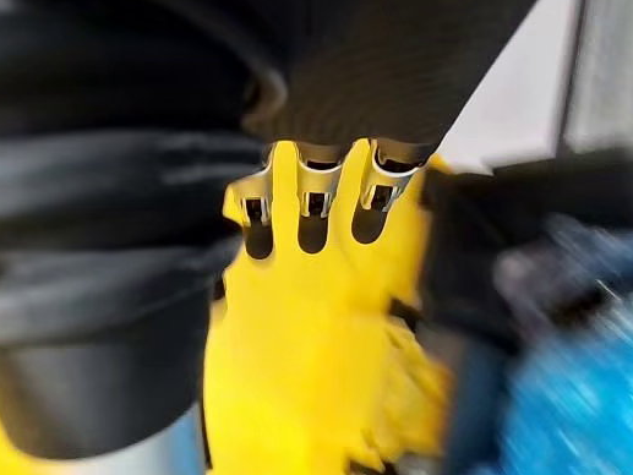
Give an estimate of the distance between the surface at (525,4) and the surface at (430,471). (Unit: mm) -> 207 mm
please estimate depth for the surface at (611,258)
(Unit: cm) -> 17.0 cm
